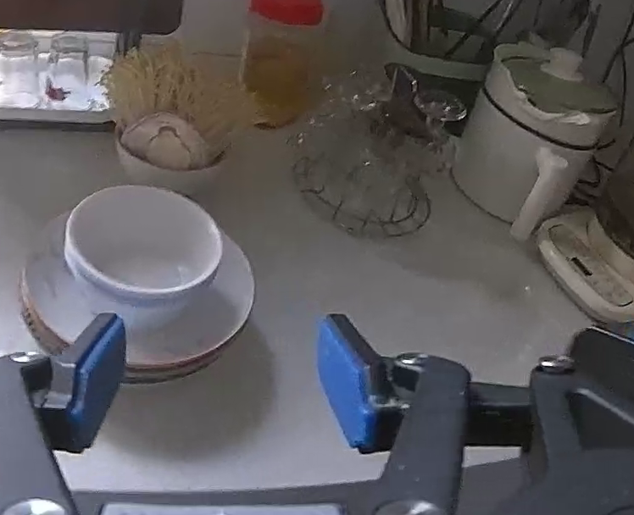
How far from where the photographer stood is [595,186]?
939 millimetres

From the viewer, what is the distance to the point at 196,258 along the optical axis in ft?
1.647

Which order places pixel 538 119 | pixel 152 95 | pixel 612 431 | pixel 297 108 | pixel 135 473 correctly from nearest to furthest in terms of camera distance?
pixel 612 431 < pixel 135 473 < pixel 152 95 < pixel 538 119 < pixel 297 108

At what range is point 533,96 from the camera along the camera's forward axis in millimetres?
696

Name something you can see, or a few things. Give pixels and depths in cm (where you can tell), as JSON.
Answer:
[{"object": "wire basket", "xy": [365, 175]}, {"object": "white bowl", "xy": [145, 256], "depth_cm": 51.4}, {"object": "jar", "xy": [282, 57], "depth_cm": 75.9}]

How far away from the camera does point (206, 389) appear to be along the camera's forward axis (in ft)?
1.613

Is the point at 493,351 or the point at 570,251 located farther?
the point at 570,251

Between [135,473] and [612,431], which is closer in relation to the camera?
[612,431]

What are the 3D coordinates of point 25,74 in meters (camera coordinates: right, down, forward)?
(-0.339, -0.211, 0.671)

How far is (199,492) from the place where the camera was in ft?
1.355

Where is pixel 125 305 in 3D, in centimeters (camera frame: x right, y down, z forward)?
(-13.3, 3.5, 43.6)

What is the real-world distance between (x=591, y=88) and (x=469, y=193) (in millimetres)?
209

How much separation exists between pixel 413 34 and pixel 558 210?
0.304 metres

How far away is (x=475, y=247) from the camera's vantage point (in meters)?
0.739

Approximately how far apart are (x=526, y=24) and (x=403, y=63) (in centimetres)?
23.7

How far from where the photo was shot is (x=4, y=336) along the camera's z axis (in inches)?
18.20

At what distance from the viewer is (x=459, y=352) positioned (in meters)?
0.602

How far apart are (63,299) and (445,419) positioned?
1.437 ft
